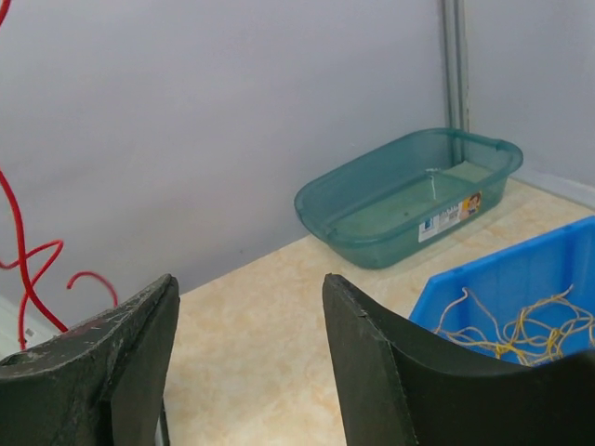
The point at column 293, row 204 has a depth from the camera of 80.8 cm.
Checking the point at column 178, row 408 against the point at column 215, row 192, the farther from the camera turns out to be the point at column 215, row 192.
Looking at the point at column 13, row 426 and the point at column 340, row 224, the one further back is the point at column 340, row 224.
The Euclidean distance from the point at column 554, row 217 to the point at column 178, row 408 measures 63.6 cm.
The z-distance from the camera to the point at column 158, row 324 is 11.4 cm.
The distance from the camera to the point at column 554, row 217 is 66.4 cm.
distance from the point at column 158, row 324 to the point at column 215, row 192 is roughly 63.3 cm
